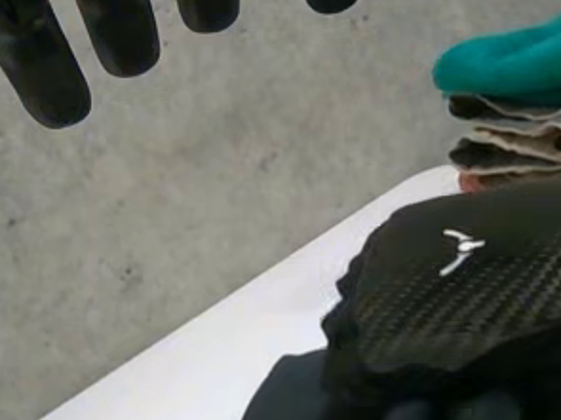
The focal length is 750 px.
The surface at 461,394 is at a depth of 23.7 centimetres.
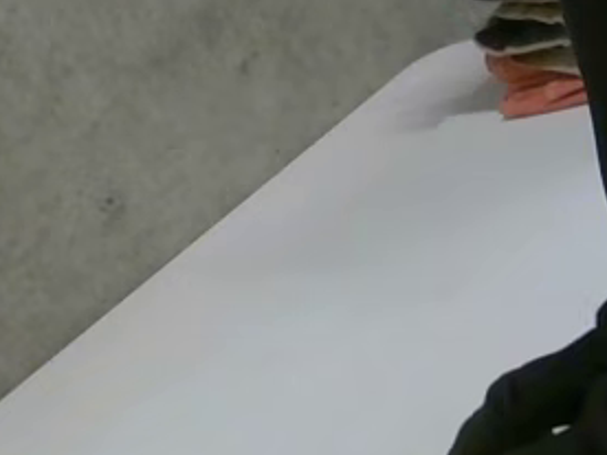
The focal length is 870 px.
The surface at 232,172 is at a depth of 83.1 centimetres.
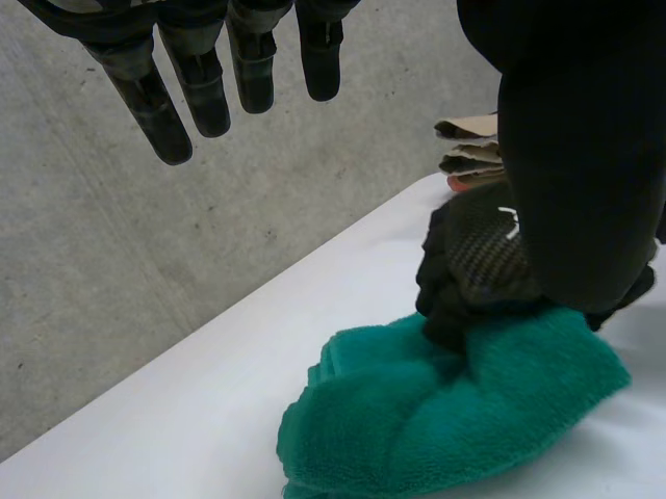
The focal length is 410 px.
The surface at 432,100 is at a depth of 100.9 centimetres.
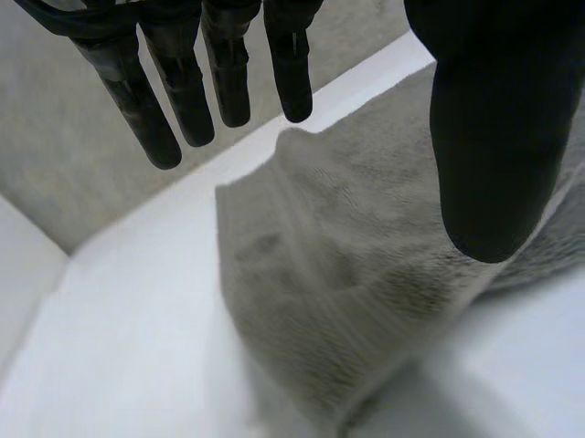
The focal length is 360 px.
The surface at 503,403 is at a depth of 15.0 centimetres.
